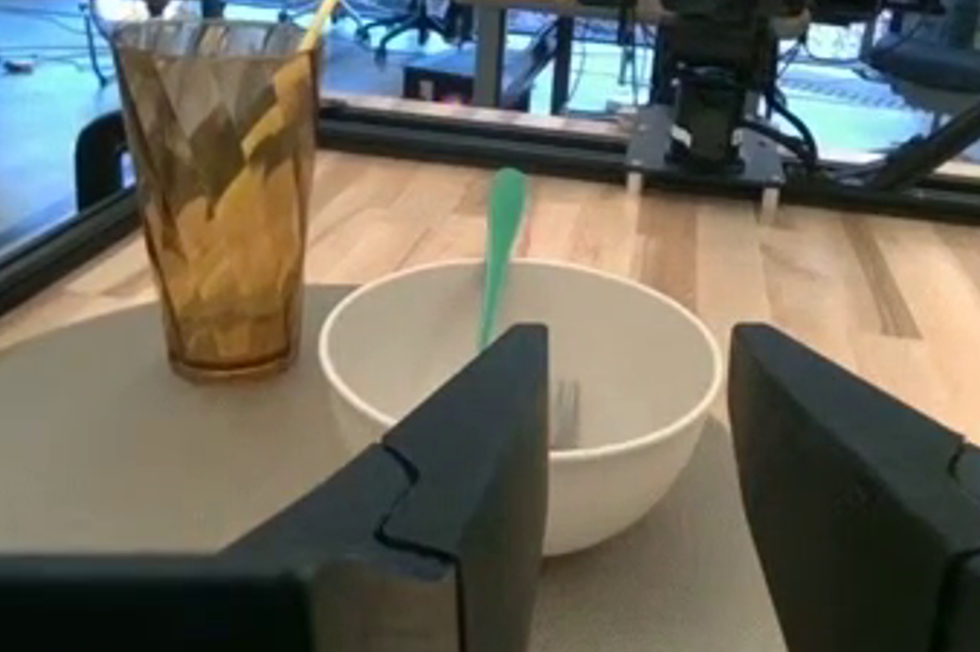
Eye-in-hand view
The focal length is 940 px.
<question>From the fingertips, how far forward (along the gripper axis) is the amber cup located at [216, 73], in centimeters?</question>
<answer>approximately 28.6 centimeters</answer>
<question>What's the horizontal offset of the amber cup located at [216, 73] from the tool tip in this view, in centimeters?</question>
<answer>left by 15.3 centimeters</answer>
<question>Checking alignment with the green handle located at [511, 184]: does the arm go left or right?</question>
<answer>left</answer>
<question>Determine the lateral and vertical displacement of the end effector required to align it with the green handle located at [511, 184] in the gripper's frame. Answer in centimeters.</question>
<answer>left by 3.4 centimeters and down by 8.5 centimeters</answer>
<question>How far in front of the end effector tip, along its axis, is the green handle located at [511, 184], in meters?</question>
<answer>approximately 0.325 meters</answer>
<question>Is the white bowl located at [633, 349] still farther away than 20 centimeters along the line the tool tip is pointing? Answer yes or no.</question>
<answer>yes</answer>
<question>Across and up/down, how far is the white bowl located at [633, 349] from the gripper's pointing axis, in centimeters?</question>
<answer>right by 2.0 centimeters and down by 13.9 centimeters</answer>
